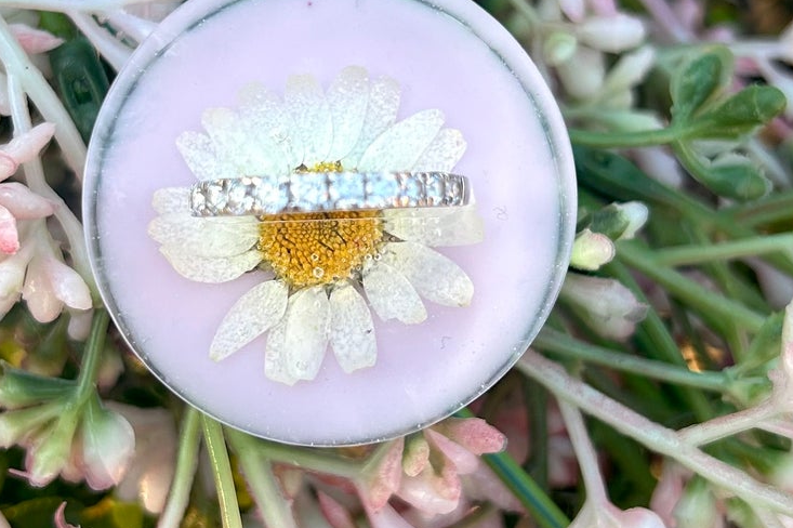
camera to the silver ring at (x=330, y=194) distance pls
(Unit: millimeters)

approximately 148 mm

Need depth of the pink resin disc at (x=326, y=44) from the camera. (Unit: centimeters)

approximately 16 cm

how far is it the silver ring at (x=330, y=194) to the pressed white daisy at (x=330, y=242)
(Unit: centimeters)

approximately 1 cm

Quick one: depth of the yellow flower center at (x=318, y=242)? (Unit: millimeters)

approximately 159 mm

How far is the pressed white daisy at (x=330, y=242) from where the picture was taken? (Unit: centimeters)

approximately 16 cm

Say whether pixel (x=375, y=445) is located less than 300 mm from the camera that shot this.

yes

